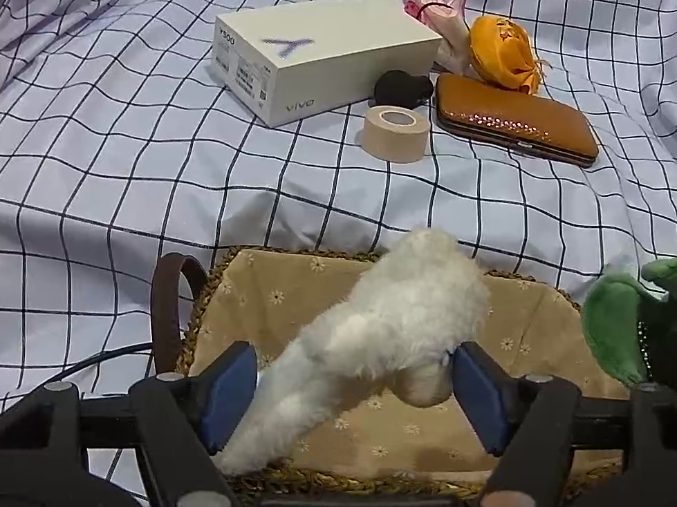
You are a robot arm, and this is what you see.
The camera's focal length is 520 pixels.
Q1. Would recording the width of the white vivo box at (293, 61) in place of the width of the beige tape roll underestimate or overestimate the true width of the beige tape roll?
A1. overestimate

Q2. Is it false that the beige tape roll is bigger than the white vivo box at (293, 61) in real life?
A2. yes

